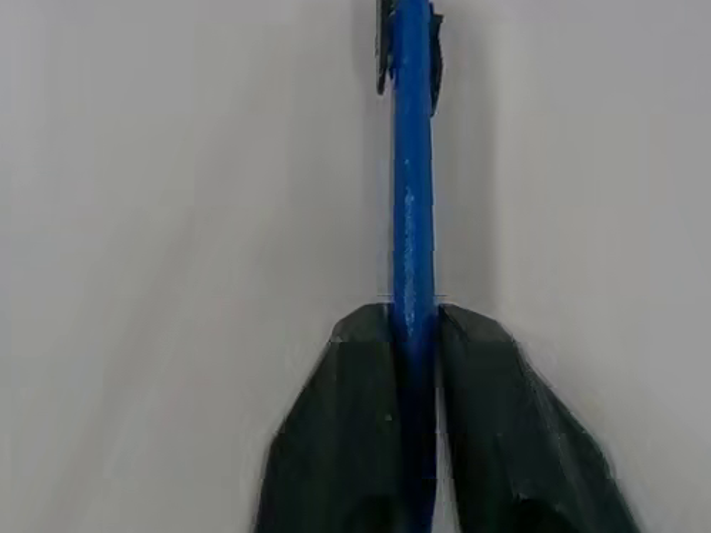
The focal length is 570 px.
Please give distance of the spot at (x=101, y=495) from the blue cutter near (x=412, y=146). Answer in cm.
8 cm
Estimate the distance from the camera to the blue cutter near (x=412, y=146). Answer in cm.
10 cm
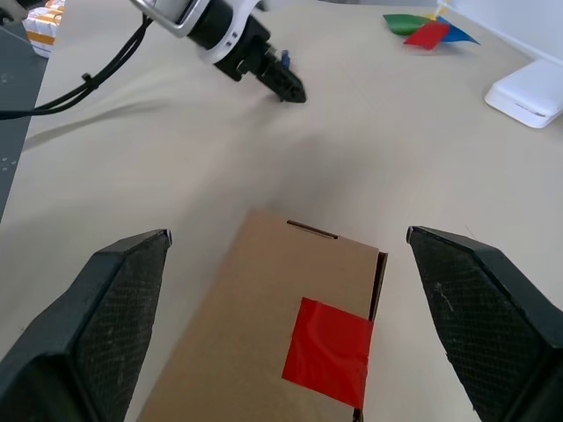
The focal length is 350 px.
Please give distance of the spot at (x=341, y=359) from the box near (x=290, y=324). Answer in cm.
3 cm
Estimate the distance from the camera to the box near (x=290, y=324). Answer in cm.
18 cm
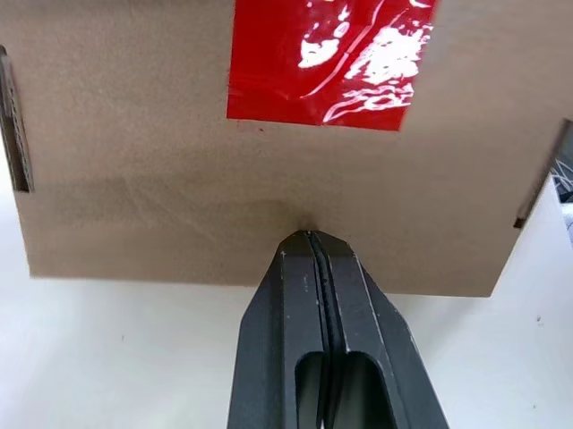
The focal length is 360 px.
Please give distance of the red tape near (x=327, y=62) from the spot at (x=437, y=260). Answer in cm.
6 cm
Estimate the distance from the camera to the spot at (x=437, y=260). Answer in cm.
10 cm
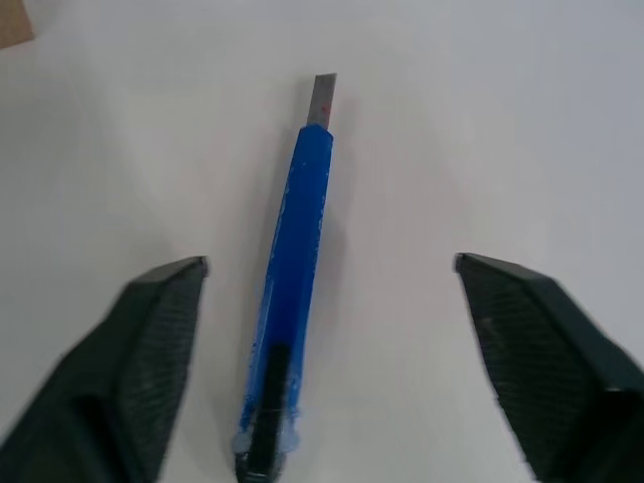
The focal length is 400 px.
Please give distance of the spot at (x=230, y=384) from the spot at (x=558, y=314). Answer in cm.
9 cm
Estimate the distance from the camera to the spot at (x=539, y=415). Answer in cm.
7 cm
